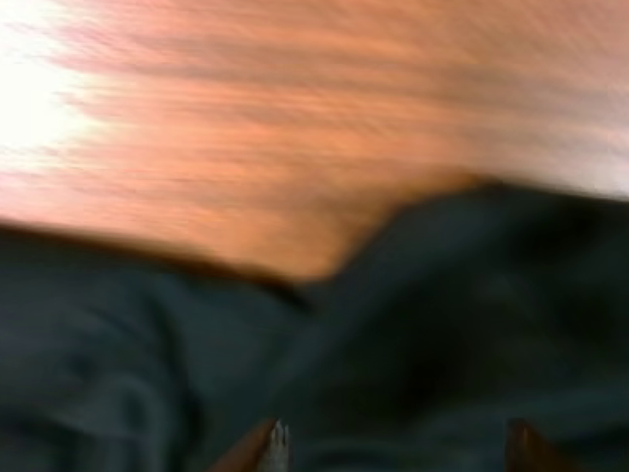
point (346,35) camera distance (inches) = 7.3
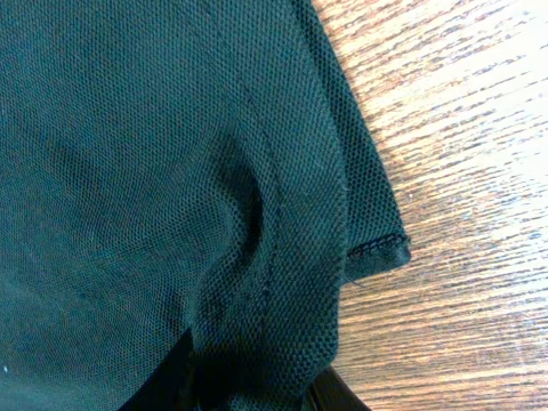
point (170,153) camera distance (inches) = 3.4
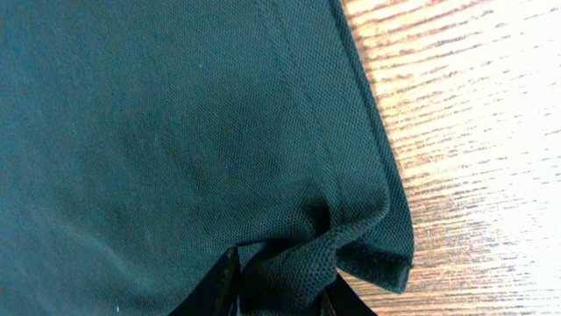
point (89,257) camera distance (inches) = 5.3
